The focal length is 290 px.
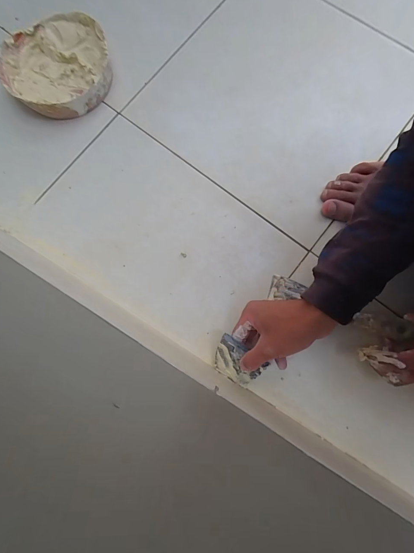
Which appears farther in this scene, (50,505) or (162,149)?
(162,149)

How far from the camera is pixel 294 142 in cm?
48.1

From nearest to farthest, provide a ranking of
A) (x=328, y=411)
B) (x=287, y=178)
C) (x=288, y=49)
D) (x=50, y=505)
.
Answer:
(x=50, y=505)
(x=328, y=411)
(x=287, y=178)
(x=288, y=49)

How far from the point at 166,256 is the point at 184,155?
175 mm

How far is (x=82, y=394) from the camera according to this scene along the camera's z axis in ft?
1.259

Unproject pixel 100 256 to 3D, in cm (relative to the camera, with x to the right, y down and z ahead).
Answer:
(-17.0, -3.3, 46.7)

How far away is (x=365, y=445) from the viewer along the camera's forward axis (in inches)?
15.62

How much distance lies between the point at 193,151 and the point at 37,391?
0.417m

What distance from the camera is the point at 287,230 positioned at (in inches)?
17.82

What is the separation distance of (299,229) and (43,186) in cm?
43.3

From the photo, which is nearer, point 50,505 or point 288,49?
point 50,505

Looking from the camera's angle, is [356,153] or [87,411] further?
[356,153]

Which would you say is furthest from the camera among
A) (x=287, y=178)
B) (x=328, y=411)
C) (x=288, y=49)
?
(x=288, y=49)

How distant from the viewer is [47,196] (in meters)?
0.494

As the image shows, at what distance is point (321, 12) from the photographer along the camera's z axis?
525 mm

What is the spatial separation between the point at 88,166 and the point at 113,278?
201 mm

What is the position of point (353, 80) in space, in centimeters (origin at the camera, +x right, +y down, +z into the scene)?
(26.1, -34.9, 50.5)

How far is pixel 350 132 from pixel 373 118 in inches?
1.94

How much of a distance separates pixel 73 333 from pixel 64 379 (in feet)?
0.196

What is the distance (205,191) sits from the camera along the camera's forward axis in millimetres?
473

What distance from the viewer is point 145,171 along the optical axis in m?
0.484

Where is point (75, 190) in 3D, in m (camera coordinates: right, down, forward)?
(-0.219, -0.144, 0.487)

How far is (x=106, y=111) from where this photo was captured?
50.6 cm
